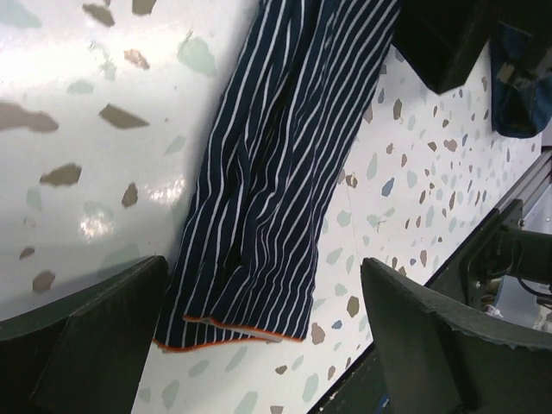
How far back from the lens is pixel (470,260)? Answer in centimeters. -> About 38.7cm.
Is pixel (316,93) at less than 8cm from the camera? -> No
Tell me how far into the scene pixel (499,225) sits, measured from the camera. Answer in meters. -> Approximately 0.439m.
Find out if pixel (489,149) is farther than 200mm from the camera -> Yes
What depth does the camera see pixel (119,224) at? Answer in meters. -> Around 0.138m.
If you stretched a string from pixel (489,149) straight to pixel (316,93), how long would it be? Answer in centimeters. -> 32.4cm or so.
